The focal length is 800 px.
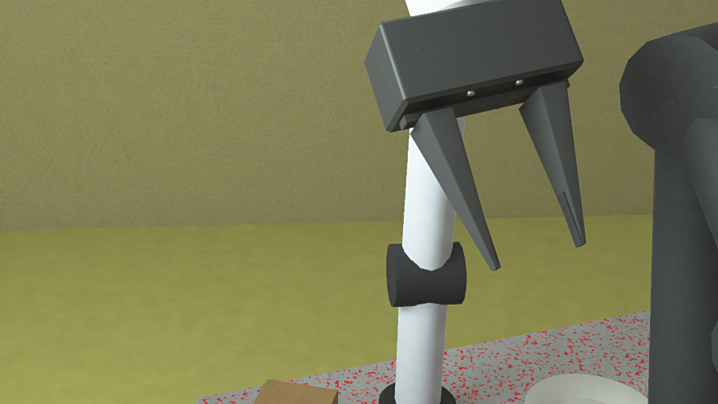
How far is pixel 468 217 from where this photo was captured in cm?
49.5

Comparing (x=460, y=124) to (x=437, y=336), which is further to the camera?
(x=437, y=336)

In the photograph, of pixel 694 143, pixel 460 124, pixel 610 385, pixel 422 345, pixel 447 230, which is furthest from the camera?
pixel 610 385

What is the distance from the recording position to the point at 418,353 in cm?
86.6

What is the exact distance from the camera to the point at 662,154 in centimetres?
61.8

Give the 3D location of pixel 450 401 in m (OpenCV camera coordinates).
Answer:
(0.106, 0.230, 0.916)

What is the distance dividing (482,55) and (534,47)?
37 millimetres

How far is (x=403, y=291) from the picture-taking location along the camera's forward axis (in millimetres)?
822

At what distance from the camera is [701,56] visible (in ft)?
1.828

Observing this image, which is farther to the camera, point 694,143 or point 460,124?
point 460,124

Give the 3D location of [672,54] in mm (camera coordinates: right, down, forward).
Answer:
(225, -106, 572)

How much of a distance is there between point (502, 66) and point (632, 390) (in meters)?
0.622

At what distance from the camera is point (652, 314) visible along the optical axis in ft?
2.180

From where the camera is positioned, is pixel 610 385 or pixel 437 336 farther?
pixel 610 385

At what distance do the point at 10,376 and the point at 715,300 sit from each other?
2.121 meters

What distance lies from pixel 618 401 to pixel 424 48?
64.3 cm

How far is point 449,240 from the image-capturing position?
0.818 m

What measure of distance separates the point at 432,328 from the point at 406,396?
94mm

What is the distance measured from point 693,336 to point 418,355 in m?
0.312

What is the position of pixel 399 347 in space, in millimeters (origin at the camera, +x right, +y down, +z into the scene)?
(45, 161, 881)

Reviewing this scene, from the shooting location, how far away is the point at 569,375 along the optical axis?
39.46 inches

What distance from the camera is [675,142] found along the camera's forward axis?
58.7 cm

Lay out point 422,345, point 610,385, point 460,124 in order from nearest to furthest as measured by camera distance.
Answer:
point 460,124
point 422,345
point 610,385
